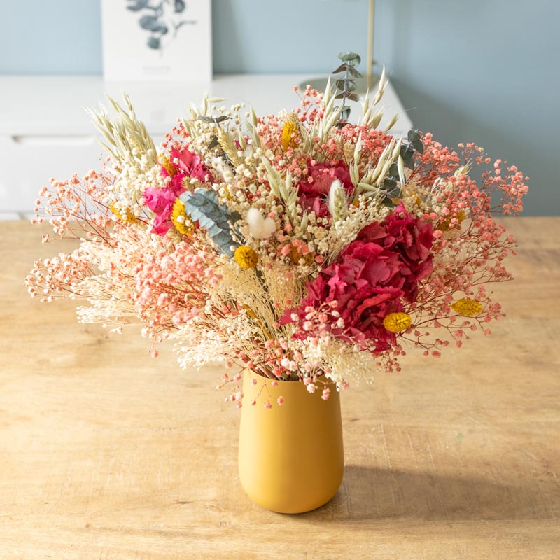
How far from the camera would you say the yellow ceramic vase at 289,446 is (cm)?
124.0 centimeters or so.

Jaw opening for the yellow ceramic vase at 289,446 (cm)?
Close to 10.9 centimeters.

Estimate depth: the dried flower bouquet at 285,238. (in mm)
Estimated at 1076 millimeters.

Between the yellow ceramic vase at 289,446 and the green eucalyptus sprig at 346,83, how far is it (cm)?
About 38.3 centimeters.

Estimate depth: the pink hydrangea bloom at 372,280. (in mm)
I'd say 1069 millimeters.

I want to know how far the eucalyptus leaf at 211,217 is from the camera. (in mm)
It's roughly 1064 millimeters from the lens.

